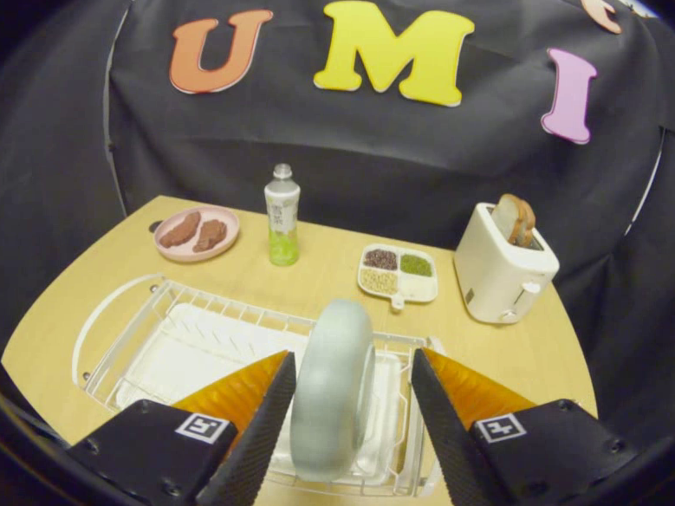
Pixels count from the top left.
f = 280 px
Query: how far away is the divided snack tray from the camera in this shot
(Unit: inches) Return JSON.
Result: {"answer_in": 22.6}
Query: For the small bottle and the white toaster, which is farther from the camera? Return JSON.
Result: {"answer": "small bottle"}
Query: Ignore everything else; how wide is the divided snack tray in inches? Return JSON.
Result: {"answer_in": 6.8}
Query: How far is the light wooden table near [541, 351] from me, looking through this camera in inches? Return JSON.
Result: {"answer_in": 17.2}
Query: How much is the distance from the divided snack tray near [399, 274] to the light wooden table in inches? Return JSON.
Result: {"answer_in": 14.4}
